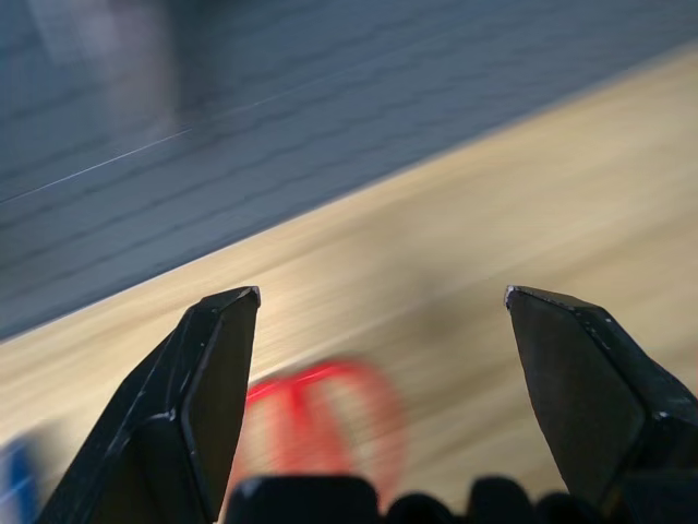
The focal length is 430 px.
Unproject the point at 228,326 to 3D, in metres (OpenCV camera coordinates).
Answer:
(-0.023, 0.012, 0.081)

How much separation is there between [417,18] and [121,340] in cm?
26.5

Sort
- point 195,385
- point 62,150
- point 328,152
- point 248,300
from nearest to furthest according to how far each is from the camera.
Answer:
point 195,385
point 248,300
point 62,150
point 328,152

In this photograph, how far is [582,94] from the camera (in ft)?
1.069

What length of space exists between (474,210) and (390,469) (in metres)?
0.164

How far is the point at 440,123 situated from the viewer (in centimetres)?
29.7

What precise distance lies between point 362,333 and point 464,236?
0.291 feet

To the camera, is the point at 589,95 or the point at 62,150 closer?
the point at 62,150

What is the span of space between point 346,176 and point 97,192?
15.2 cm

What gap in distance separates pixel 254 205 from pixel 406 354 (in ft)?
0.451

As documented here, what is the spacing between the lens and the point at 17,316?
0.276 meters

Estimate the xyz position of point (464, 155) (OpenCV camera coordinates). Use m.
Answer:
(0.082, -0.078, 0.307)

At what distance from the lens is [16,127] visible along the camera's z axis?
7.62 inches

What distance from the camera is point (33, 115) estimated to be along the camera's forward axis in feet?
0.631

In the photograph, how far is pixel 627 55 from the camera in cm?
32.1

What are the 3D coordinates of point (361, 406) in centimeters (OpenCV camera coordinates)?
(0.7, 7.4, 22.3)

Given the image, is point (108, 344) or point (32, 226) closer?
point (32, 226)

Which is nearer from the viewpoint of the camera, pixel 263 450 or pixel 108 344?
pixel 263 450

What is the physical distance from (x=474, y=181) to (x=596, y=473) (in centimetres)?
24.4

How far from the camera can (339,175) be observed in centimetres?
29.4

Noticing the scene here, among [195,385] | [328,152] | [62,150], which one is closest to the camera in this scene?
[195,385]

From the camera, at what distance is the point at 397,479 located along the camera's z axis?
0.201m

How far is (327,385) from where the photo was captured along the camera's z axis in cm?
23.2
